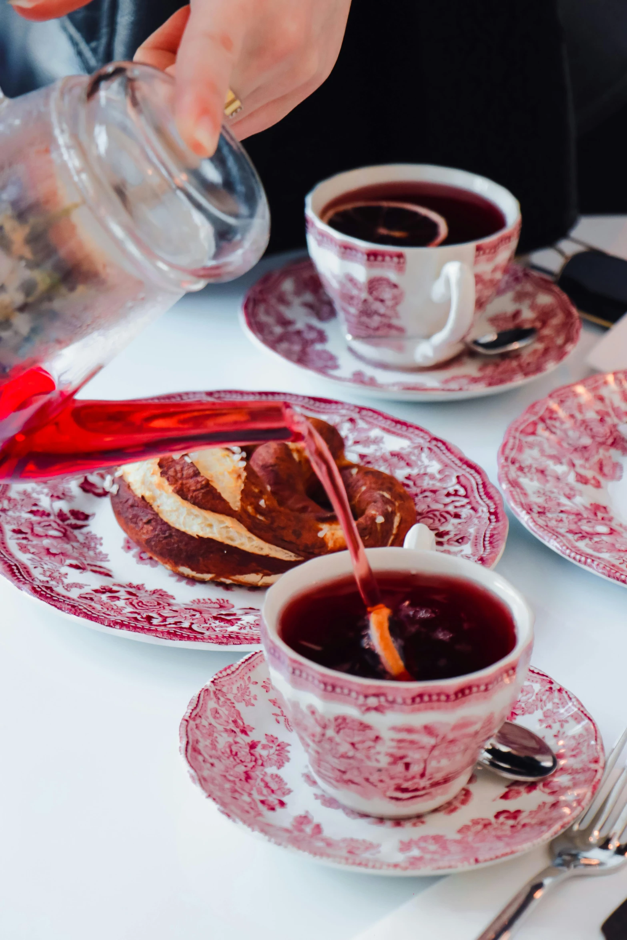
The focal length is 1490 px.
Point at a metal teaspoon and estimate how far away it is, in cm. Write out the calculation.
Location: (518, 754)
Endpoints: (485, 745), (556, 765)
Size in the image = √((556 - 485)² + (765 - 745)²) = 74 px
Actual size ≈ 2.6 cm
Distance from the camera = focal length × actual size / size in the image = 1490 × 2.6 / 74 = 52.4 cm
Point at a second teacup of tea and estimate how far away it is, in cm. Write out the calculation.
Location: (380, 710)
Endpoints: (335, 796), (455, 557)
Size in the image = √((455 - 335)² + (796 - 557)²) = 267 px
Actual size ≈ 8.9 cm
Distance from the camera = focal length × actual size / size in the image = 1490 × 8.9 / 267 = 49.7 cm
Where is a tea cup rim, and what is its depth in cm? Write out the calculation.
Location: (400, 565)
Endpoints: (265, 599), (532, 614)
Size in the image = √((532 - 265)² + (614 - 599)²) = 267 px
Actual size ≈ 9.3 cm
Distance from the camera = focal length × actual size / size in the image = 1490 × 9.3 / 267 = 51.9 cm
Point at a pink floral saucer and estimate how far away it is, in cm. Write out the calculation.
Location: (342, 837)
Endpoints: (188, 761), (587, 803)
Size in the image = √((587 - 188)² + (803 - 761)²) = 401 px
Actual size ≈ 13.6 cm
Distance from the camera = focal length × actual size / size in the image = 1490 × 13.6 / 401 = 50.5 cm
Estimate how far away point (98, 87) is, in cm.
50.1
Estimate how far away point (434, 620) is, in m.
0.515
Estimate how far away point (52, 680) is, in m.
0.575
